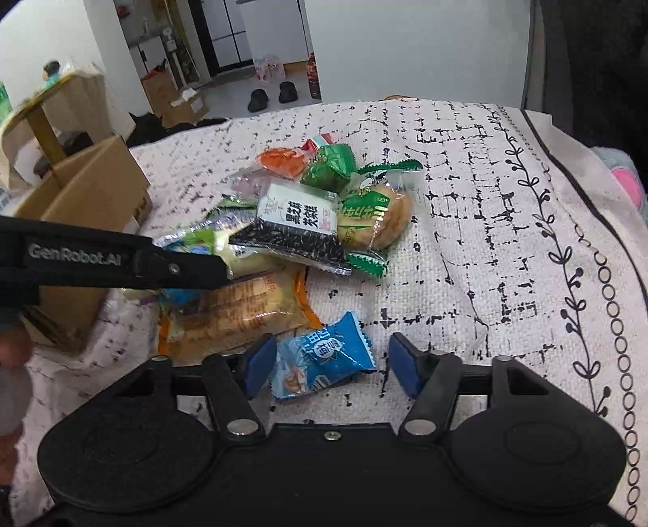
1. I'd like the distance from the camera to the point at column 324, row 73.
Maybe 1115 mm.
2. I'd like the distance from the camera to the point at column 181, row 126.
Maybe 1323 mm.
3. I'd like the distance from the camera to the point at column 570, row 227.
Maybe 166 mm.
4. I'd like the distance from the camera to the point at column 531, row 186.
Maybe 195 mm.
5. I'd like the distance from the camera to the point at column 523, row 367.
Maybe 77 mm.
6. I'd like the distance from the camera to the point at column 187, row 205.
Maybe 282 mm.
